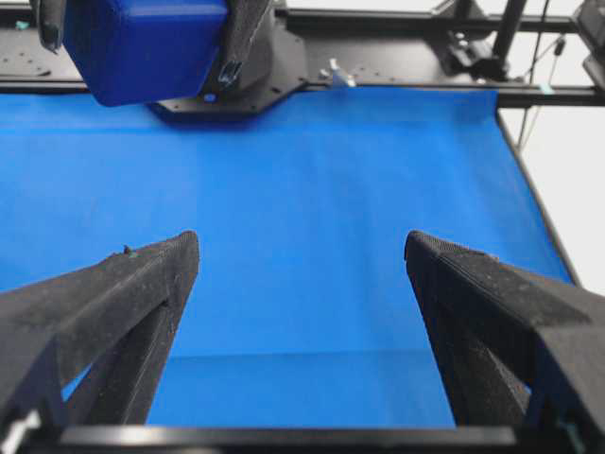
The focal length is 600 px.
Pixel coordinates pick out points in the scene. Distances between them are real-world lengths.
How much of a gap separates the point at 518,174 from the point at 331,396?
1.052 feet

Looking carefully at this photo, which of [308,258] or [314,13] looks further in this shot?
[314,13]

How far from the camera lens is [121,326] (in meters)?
0.12

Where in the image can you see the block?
(143,48)

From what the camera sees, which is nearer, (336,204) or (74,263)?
(74,263)

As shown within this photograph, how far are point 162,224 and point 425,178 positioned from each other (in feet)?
0.86

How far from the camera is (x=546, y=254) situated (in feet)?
1.77

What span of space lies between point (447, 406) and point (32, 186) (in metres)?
0.41

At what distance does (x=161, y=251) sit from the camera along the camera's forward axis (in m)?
0.14

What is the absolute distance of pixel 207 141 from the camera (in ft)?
2.00

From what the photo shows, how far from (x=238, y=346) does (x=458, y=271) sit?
1.163 ft

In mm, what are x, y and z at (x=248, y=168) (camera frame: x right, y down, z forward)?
(-44, -53, 588)

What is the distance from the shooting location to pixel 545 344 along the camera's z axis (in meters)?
0.09

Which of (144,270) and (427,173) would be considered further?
(427,173)

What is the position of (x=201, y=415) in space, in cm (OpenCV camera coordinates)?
(-6.4, 13.5, 42.0)

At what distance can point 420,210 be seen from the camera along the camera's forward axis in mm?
568

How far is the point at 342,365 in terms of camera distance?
45.4 cm

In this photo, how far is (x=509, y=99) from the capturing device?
69.1 cm
